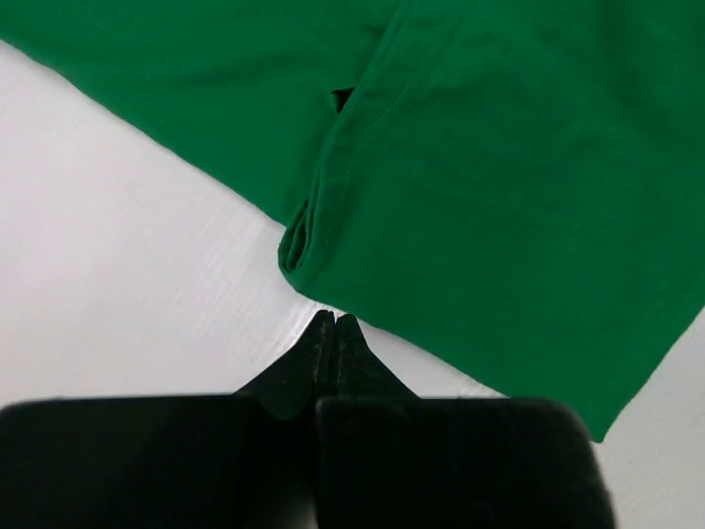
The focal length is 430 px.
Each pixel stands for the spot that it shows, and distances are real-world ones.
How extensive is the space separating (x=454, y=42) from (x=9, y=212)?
0.794 feet

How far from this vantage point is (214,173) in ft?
0.693

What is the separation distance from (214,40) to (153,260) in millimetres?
111

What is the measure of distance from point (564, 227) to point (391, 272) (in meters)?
0.081

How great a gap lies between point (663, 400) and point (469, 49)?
0.185 meters

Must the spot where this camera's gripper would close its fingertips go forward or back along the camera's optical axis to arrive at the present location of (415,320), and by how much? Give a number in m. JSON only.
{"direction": "forward", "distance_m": 0.056}

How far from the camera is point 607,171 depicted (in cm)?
18.8

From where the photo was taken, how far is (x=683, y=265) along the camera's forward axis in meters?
0.186

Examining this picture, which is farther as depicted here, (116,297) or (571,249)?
(116,297)

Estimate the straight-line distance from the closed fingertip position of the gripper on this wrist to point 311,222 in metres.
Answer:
0.066

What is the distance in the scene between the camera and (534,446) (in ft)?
0.102

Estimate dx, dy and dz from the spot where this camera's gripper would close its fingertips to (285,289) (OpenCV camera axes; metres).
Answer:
(-0.029, -0.007, 0.067)

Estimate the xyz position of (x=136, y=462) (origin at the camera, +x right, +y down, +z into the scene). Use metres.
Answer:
(-0.016, 0.014, 0.031)

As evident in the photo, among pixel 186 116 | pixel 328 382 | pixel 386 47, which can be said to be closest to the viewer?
pixel 328 382

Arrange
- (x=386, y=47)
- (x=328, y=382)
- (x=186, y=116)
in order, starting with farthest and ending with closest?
(x=186, y=116) > (x=386, y=47) > (x=328, y=382)

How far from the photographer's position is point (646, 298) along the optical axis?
191mm

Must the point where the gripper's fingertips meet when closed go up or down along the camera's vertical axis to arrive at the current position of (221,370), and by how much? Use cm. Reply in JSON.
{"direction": "down", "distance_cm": 3.6}

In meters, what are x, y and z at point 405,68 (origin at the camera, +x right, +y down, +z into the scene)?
(0.022, -0.088, 0.187)

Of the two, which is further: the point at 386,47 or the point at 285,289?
the point at 285,289

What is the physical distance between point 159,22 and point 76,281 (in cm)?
13.8

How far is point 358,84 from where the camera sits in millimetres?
191

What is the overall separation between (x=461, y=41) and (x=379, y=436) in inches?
7.62

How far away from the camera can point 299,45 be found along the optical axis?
191mm

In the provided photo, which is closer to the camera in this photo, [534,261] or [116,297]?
[534,261]

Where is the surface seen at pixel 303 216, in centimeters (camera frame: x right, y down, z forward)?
(-2.5, -2.6, 20.3)

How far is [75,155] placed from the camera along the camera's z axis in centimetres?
22.1

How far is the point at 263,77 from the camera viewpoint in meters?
0.198
